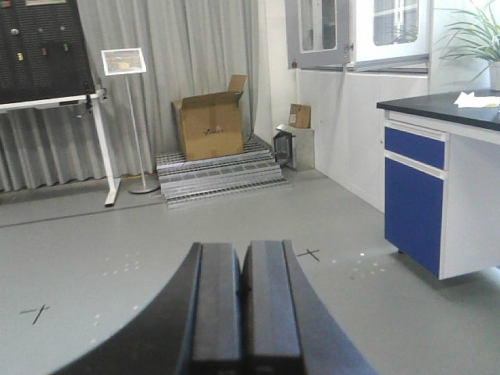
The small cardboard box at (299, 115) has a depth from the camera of 130.8 in.
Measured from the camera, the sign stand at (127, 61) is 116.1 in away.
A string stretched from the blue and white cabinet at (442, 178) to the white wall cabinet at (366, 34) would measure 27.5 in.
